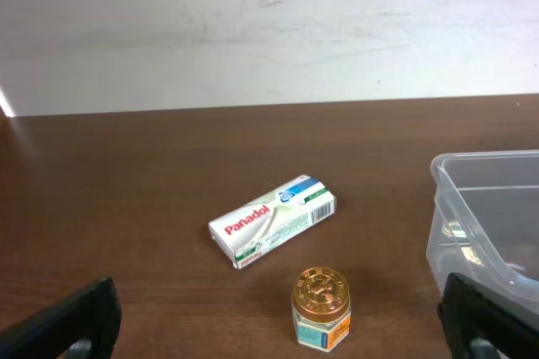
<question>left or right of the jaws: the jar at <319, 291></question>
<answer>Horizontally, the jar at <319, 291> is offset from the gripper to the right.</answer>
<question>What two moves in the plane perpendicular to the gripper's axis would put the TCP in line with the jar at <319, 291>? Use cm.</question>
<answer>The in-plane displacement from the gripper axis to the jar at <319, 291> amounts to 2.5 cm to the right and 9.7 cm down.</answer>
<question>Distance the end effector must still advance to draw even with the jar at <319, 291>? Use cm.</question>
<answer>Only counting the approach direction, the jar at <319, 291> is forward of the fingertip plane by 9.6 cm.</answer>
